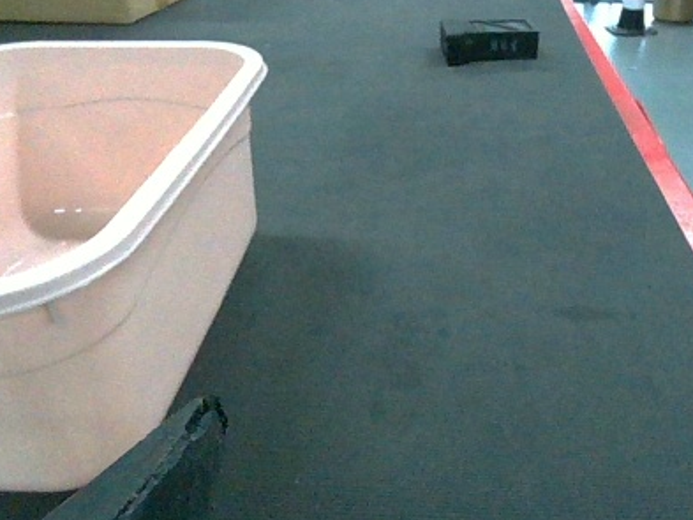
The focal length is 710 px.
| lateral correction for the box at (59,261) | left |
| forward distance from fingertips along the approach axis to the box at (59,261) (inches) | 5.9 |
